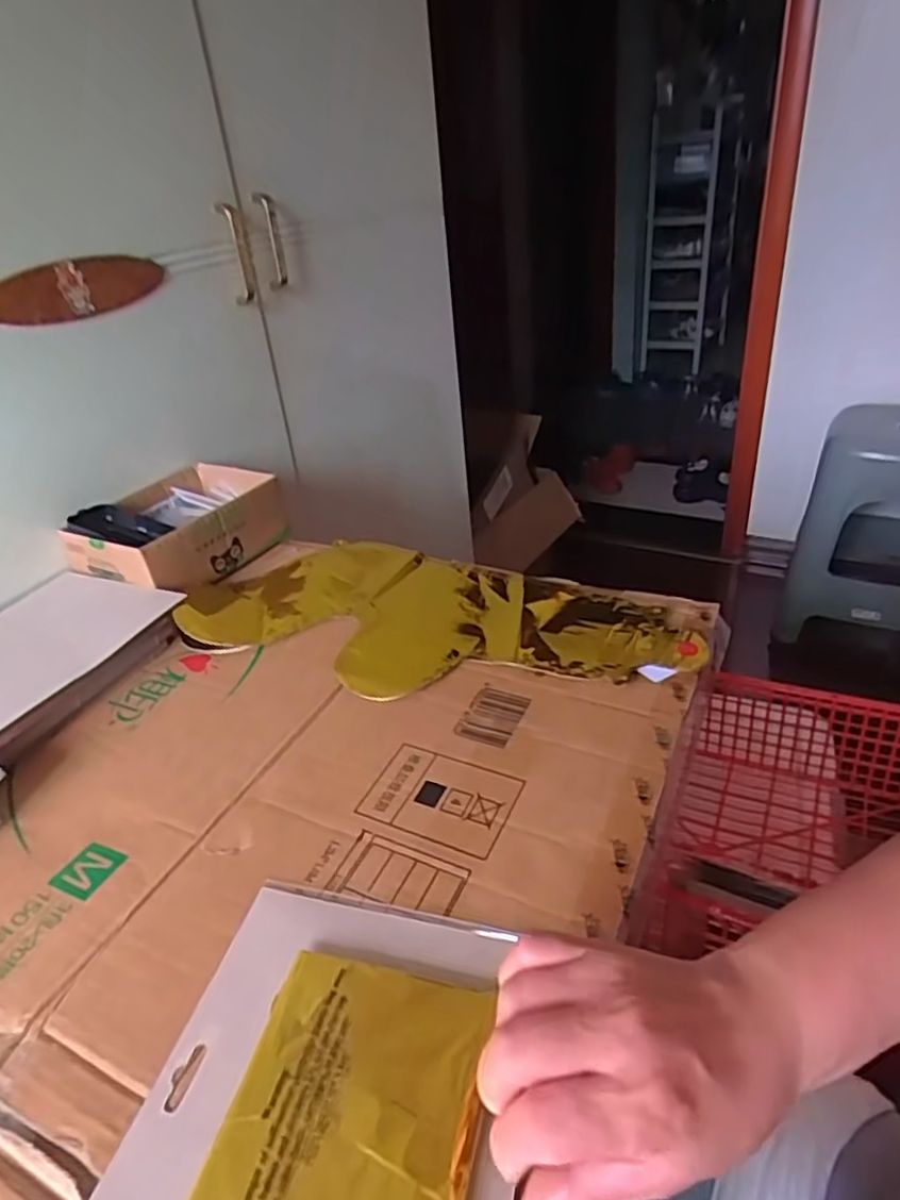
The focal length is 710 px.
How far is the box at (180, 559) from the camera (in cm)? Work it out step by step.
Edge pixels: (74, 571), (276, 478)
Physical size ≈ 22.9 cm
Size in the image = √((276 − 74)² + (571 − 478)²) = 222 px
Distance = focal length × physical size ÷ size in the image = 710 × 22.9 ÷ 222 = 73.2 cm
